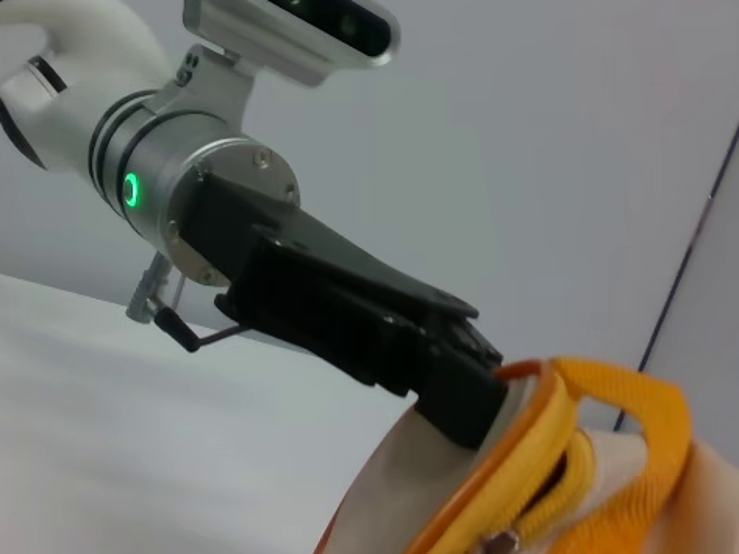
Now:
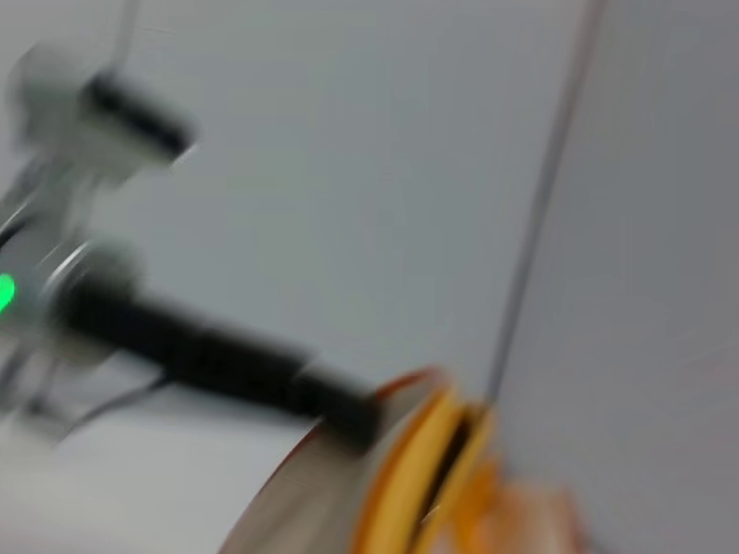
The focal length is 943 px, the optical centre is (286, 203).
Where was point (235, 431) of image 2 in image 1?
hidden
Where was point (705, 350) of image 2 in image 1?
out of view
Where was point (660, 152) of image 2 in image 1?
out of view
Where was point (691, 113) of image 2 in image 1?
out of view
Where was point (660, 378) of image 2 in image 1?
out of view
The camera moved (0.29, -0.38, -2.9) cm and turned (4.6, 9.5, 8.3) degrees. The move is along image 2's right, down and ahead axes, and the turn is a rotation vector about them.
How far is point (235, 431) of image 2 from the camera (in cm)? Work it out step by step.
Match in image 1: hidden, so can't triangulate
Depth ≈ 61.0 cm
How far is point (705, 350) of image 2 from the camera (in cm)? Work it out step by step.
Match in image 1: out of view, so can't triangulate
Depth ≈ 55.2 cm
